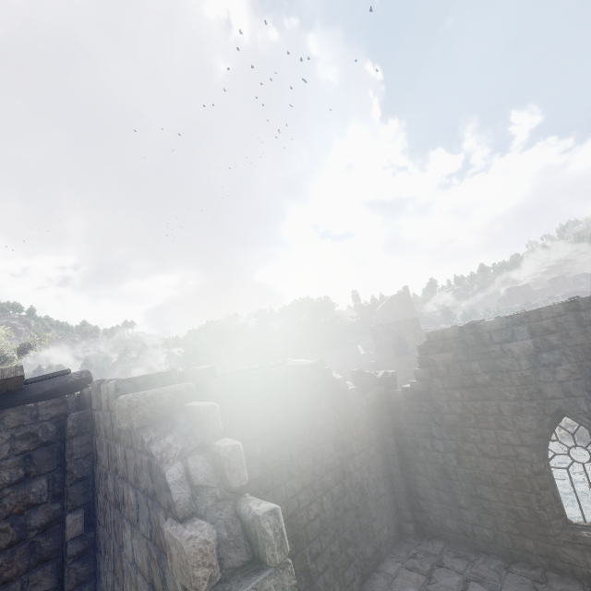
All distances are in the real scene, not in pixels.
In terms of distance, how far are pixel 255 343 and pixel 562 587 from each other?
6228 cm

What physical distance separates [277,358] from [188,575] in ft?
214

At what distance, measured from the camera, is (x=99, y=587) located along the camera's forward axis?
14.4ft

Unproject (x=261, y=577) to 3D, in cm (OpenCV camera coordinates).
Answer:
(-25, 211, 221)

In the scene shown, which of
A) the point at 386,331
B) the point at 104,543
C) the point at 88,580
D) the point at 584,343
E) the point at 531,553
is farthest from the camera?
the point at 386,331

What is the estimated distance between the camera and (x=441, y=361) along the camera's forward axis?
10.0m

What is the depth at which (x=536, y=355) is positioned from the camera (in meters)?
8.26

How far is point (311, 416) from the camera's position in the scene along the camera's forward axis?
29.8 feet

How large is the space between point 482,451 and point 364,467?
147 inches

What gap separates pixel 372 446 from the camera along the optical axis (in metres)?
10.6

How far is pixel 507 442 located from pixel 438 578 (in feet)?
14.2

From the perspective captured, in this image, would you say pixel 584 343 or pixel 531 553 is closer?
pixel 584 343

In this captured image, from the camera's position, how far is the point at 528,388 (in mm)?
8391

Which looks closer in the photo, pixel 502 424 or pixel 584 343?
pixel 584 343

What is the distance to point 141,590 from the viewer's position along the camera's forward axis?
307cm

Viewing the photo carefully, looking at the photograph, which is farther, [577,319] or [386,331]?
[386,331]

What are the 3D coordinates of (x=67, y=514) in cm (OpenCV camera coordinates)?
(-359, 346, 466)

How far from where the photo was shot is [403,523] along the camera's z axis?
34.5 ft

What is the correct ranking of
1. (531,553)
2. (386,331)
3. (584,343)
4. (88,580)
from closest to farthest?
(88,580)
(584,343)
(531,553)
(386,331)

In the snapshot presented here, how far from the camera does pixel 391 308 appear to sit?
79312 mm

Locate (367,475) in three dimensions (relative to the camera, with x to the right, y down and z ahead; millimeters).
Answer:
(2433, 6107, 10047)

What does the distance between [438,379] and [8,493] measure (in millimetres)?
10881

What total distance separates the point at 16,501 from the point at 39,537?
67 cm
